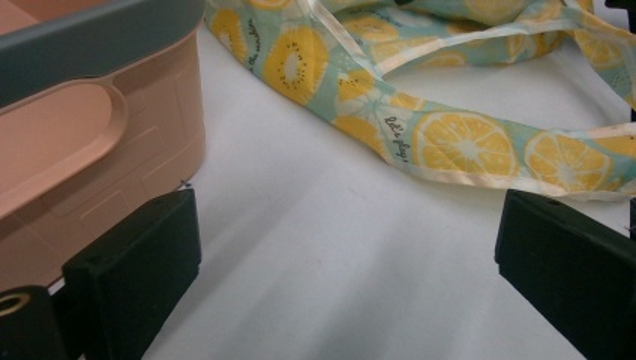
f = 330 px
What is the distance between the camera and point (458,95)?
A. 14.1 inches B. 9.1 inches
B
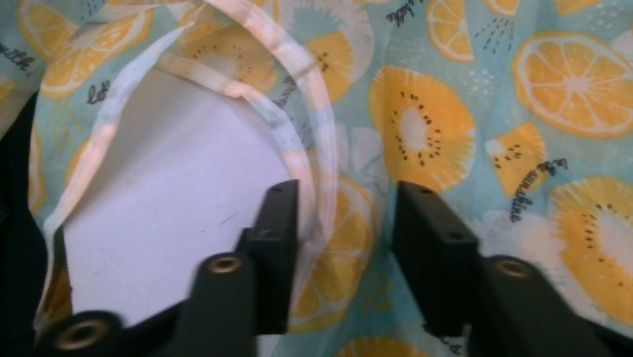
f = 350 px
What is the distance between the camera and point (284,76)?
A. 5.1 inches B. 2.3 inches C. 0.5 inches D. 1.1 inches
A
